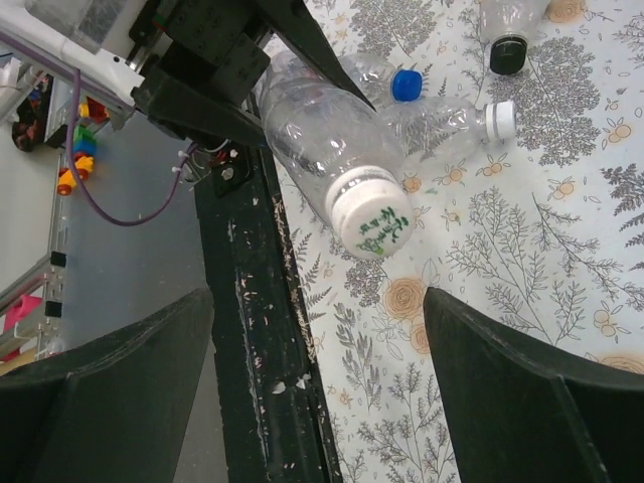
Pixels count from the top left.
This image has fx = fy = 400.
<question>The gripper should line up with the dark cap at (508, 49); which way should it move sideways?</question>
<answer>right</answer>
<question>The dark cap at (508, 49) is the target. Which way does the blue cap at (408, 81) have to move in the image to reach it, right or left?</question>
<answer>right</answer>
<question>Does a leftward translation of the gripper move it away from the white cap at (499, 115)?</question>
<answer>Yes</answer>
